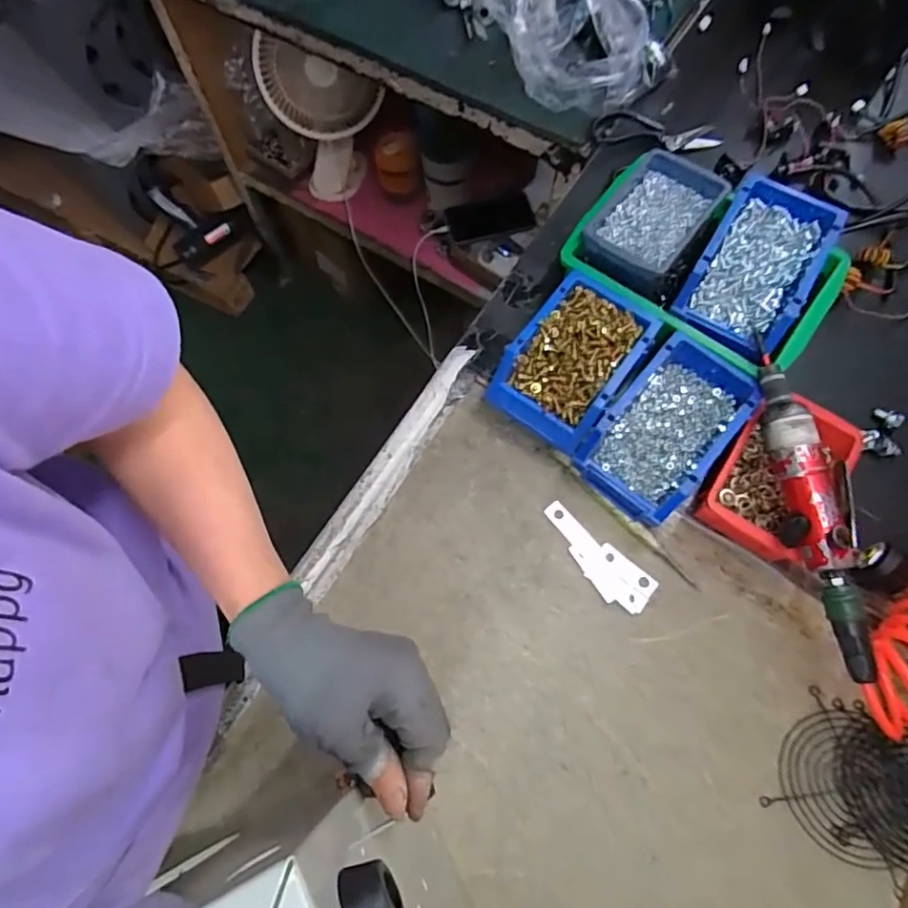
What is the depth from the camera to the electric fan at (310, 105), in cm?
107.9
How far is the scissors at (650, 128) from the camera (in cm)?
71.5
